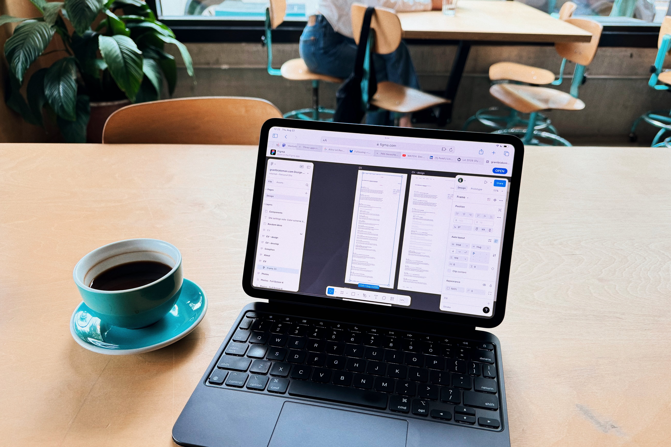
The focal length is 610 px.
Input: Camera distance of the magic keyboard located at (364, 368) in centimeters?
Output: About 60.7 cm from the camera.
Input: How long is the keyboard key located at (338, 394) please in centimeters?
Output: Roughly 9.4 cm.
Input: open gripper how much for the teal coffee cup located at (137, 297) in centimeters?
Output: My estimate is 10.6 cm.
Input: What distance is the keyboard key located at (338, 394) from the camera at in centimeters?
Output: Roughly 58.3 cm from the viewpoint.
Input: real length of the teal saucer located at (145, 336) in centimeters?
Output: I'd guess 14.1 cm.
